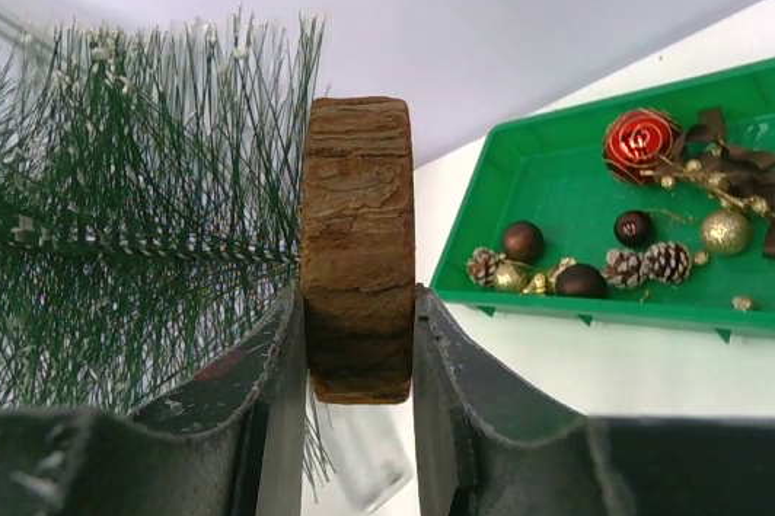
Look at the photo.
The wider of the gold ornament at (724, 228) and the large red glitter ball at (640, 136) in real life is the large red glitter ball.
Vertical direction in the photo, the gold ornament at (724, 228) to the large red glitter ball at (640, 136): up.
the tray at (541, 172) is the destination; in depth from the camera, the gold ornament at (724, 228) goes farther
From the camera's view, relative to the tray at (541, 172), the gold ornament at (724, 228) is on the right.
